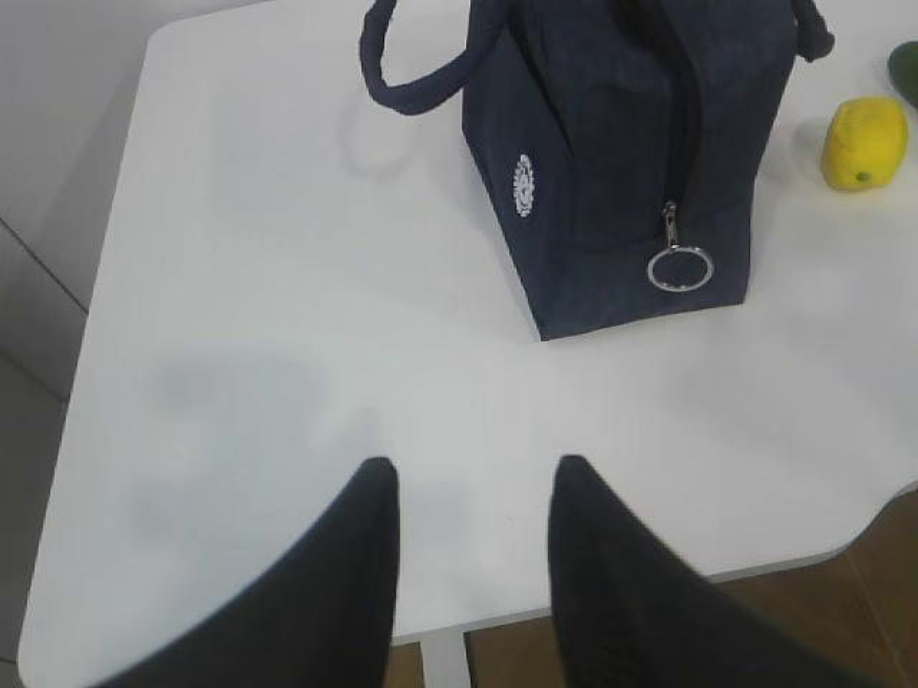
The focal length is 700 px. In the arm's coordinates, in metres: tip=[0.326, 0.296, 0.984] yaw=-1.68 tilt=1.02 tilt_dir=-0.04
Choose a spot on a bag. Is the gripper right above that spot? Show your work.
Bag: at (631, 159)
Spot straight below the gripper: below the picture
Offset right in the picture ≈ 0.063 m
Offset up in the picture ≈ 0.204 m
Picture right, in the arm's axes = (cos(yaw), sin(yaw)) = (cos(-1.68), sin(-1.68)) = (-0.109, -0.994)
Picture up, in the arm's axes = (-sin(yaw), cos(yaw)) = (0.994, -0.109)
Move = offset right × picture right + offset up × picture up = 0.063 × (-0.109, -0.994) + 0.204 × (0.994, -0.109) = (0.196, -0.085) m
Goal = tip + move = (0.326, 0.296) + (0.196, -0.085) = (0.522, 0.211) m
Length of the move = √(0.196² + (-0.085)²) = 0.214 m
Lined up (within 0.02 m)? 0.214 ≥ 0.02, so no
